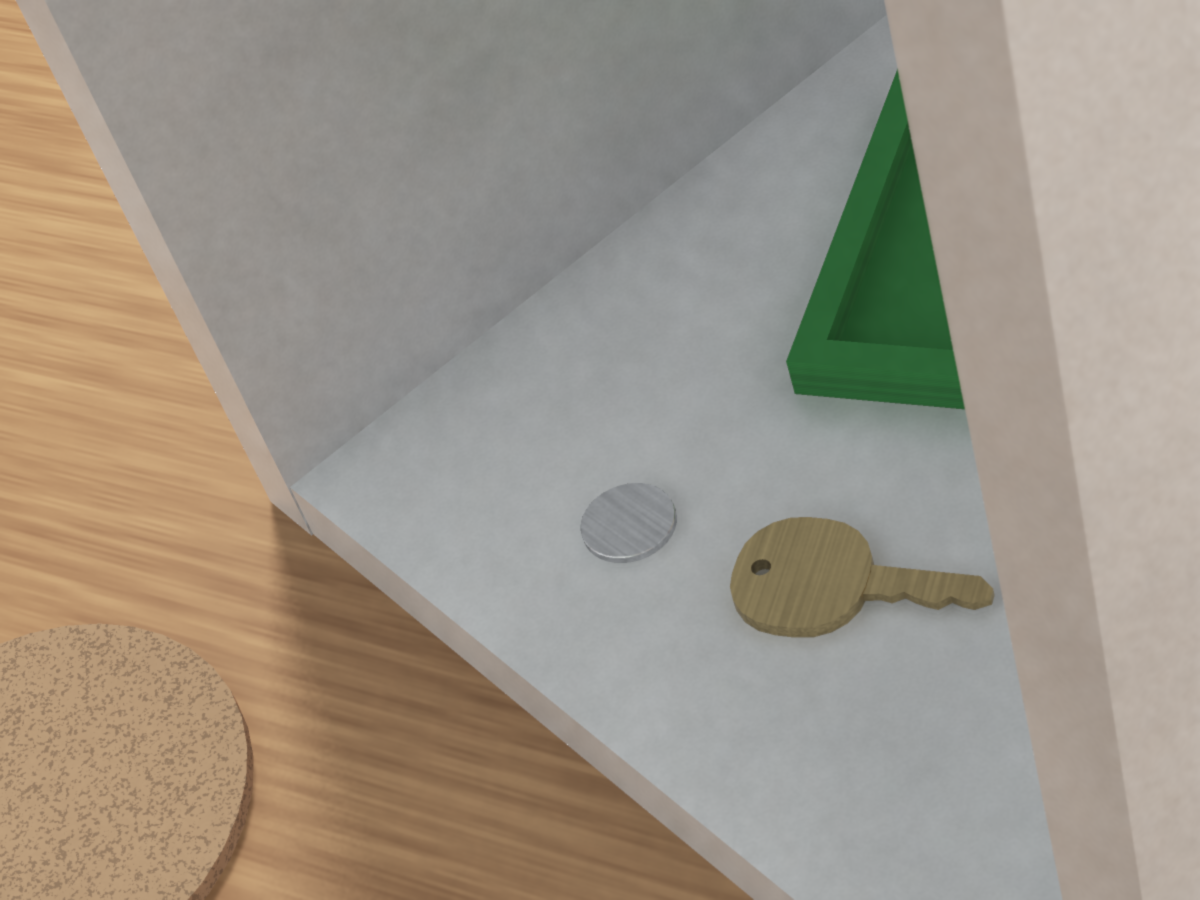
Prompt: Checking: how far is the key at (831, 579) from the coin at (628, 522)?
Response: About 4.7 centimeters

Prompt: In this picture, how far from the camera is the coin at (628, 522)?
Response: About 51.9 centimeters

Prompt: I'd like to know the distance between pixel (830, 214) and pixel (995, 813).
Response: About 16.3 centimeters

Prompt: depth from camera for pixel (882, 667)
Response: About 48.3 centimeters

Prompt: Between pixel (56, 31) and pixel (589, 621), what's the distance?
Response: About 15.2 centimeters

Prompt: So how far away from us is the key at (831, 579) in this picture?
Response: About 49.5 centimeters

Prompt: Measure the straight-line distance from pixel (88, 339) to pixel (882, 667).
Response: About 23.6 centimeters

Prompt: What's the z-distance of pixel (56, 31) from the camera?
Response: About 46.2 centimeters

